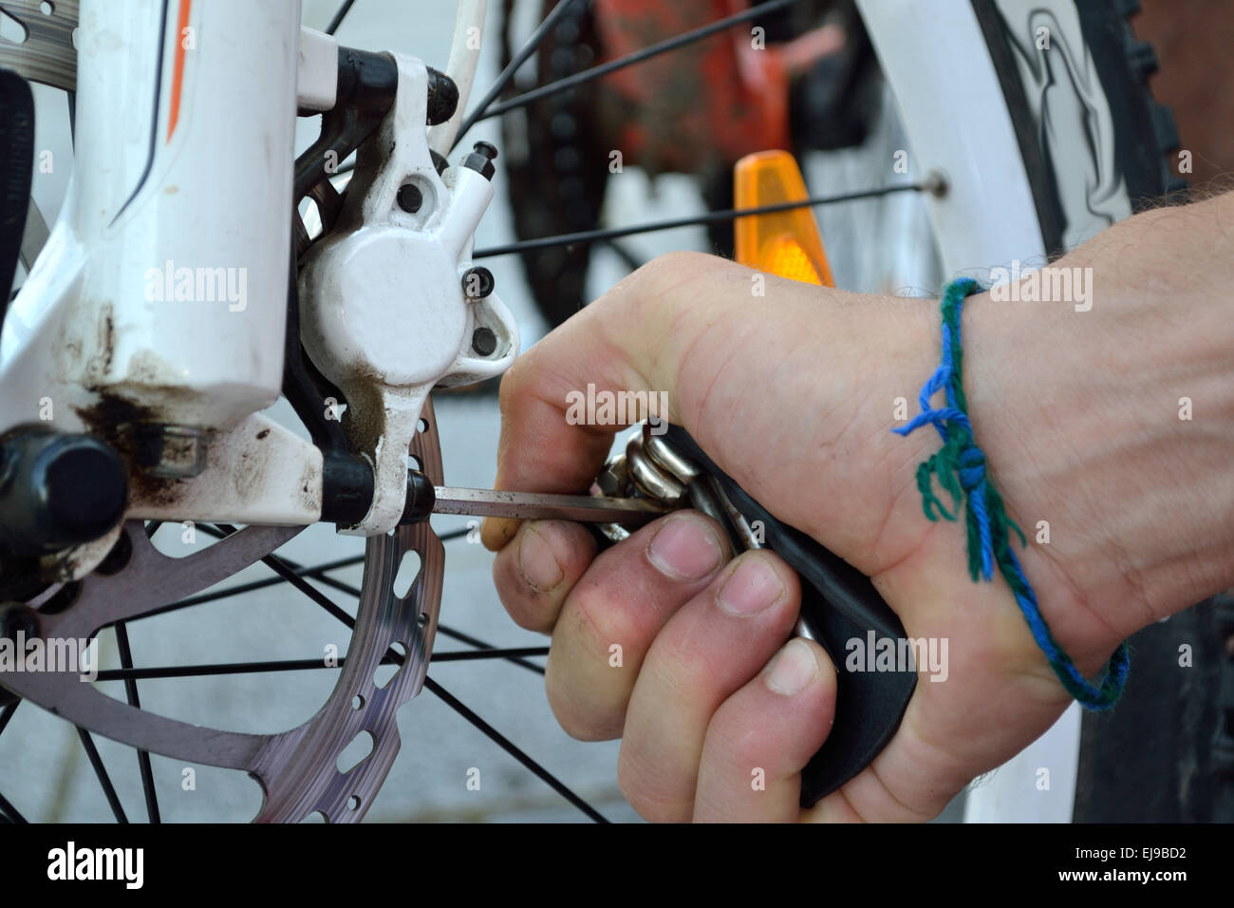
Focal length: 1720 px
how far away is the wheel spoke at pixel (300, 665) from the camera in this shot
roughly 392 millimeters
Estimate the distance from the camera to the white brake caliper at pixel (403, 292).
roughly 313 millimeters
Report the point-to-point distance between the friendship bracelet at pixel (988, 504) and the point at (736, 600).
roughly 58 millimeters
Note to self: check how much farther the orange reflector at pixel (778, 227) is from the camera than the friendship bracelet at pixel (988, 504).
roughly 163 millimeters
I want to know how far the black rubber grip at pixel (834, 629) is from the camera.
roughly 358 millimeters
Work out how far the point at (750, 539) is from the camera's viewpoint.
roughly 362 millimeters
